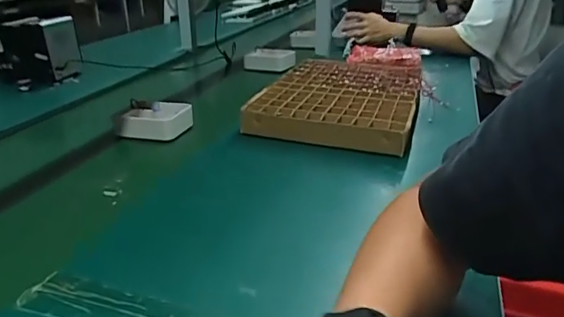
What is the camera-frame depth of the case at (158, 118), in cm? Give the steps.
Opposite edges: (113, 119), (193, 124)
Actual span parallel to the image plane ≈ 15.3 cm
Apparent span = √((193 − 113)² + (124 − 119)²) = 80 px
Focal length ≈ 480 px
Depth = focal length × actual span ÷ apparent span = 480 × 15.3 ÷ 80 = 91.8 cm
